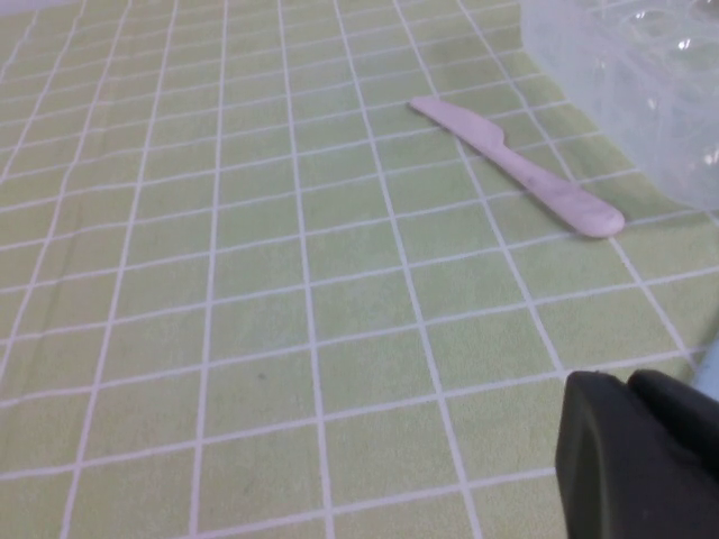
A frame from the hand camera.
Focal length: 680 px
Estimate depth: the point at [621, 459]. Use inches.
3.3 in
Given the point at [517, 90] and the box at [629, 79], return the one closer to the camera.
the box at [629, 79]
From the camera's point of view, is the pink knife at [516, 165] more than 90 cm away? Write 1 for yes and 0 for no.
0
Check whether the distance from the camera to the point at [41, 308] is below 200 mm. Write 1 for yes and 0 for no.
0
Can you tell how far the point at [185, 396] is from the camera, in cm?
28.7 cm
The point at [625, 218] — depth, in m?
0.329 m
